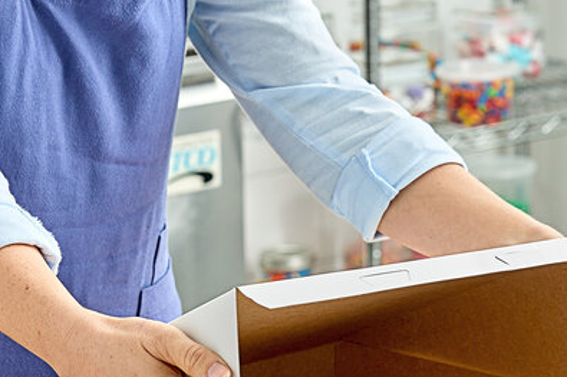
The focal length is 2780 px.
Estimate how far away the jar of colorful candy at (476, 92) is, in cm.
583.7
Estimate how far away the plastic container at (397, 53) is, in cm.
581.9
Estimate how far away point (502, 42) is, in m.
5.86
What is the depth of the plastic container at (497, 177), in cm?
633.7
